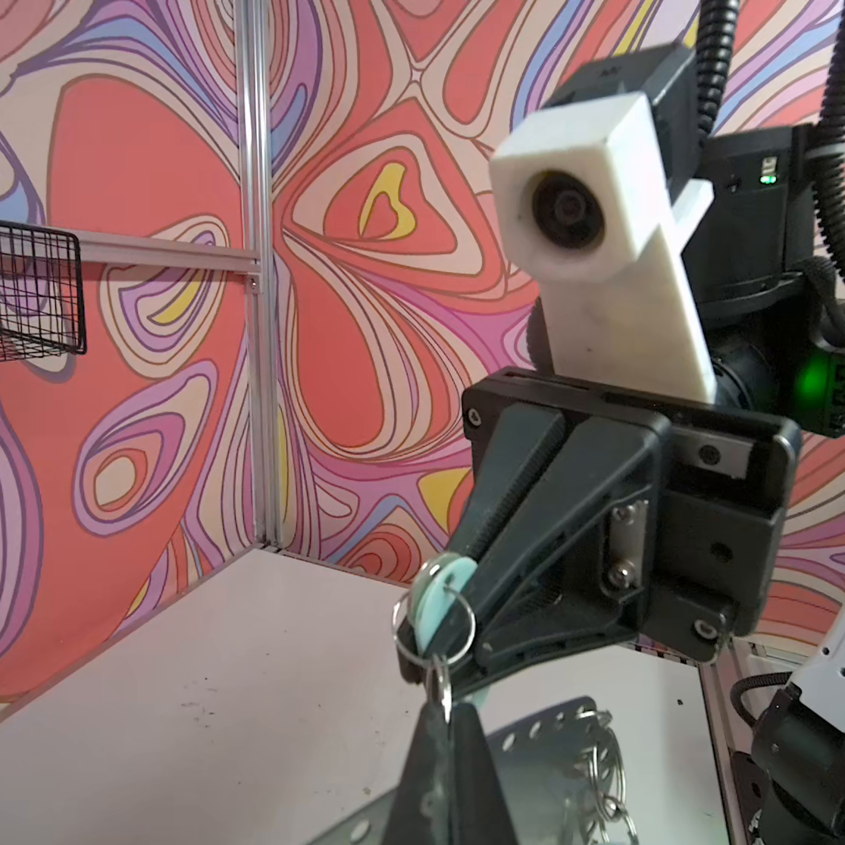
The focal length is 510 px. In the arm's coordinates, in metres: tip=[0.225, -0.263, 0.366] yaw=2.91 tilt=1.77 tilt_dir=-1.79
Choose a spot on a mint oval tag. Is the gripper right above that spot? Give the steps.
Mint oval tag: at (439, 589)
Spot straight below the gripper: below the picture
Offset right in the picture ≈ -0.001 m
Offset up in the picture ≈ 0.027 m
Picture right, in the arm's axes = (cos(yaw), sin(yaw)) = (cos(2.91), sin(2.91)) = (-0.973, 0.230)
Picture up, in the arm's axes = (-sin(yaw), cos(yaw)) = (-0.230, -0.973)
Move = offset right × picture right + offset up × picture up = -0.001 × (-0.973, 0.230) + 0.027 × (-0.230, -0.973) = (-0.005, -0.027) m
Goal = tip + move = (0.225, -0.263) + (-0.005, -0.027) = (0.220, -0.290) m
Length of the move = √((-0.005)² + (-0.027)²) = 0.027 m
Lined up (within 0.02 m)? 0.027 ≥ 0.02, so no
